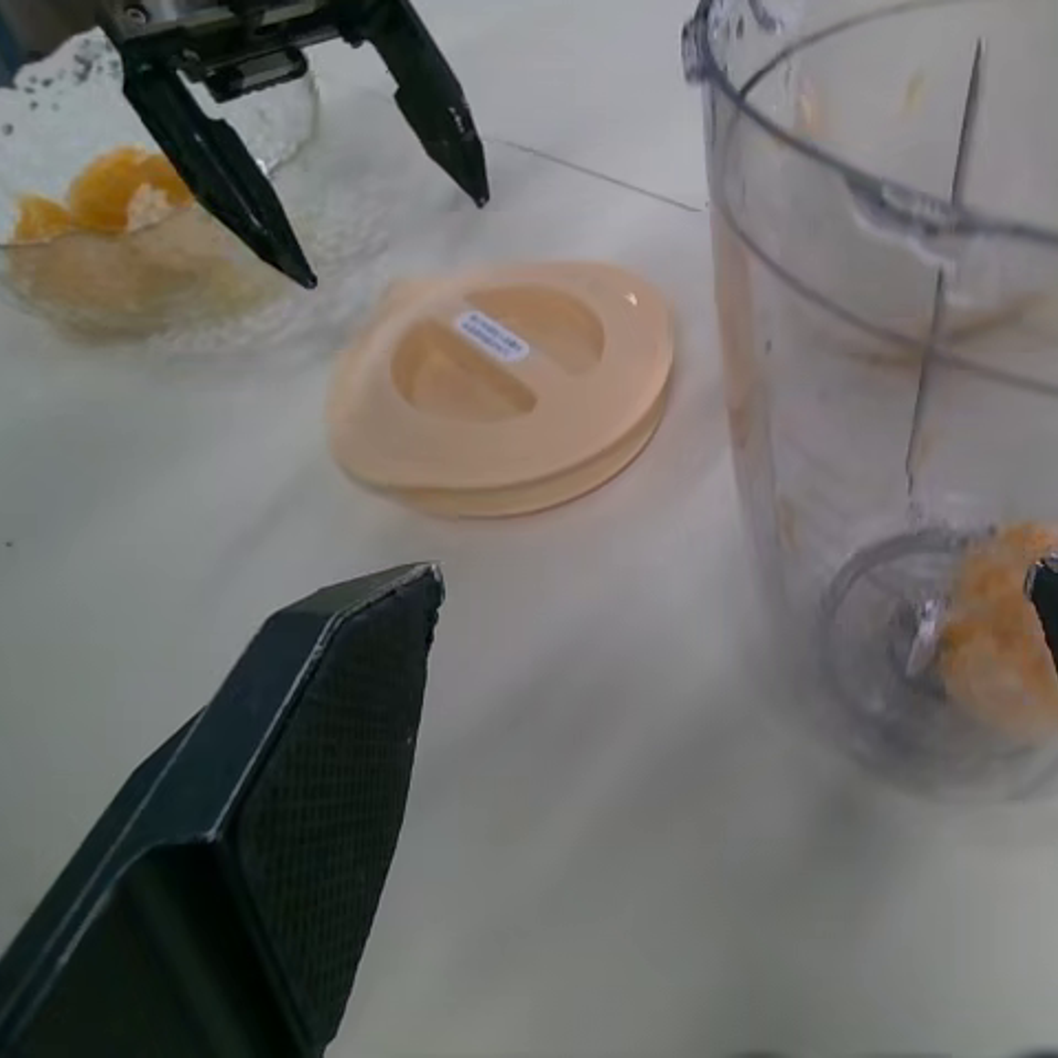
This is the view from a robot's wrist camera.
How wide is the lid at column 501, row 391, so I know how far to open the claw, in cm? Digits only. 12.7
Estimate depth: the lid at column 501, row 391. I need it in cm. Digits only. 32.7
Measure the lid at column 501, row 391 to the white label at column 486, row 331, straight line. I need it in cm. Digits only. 2.6
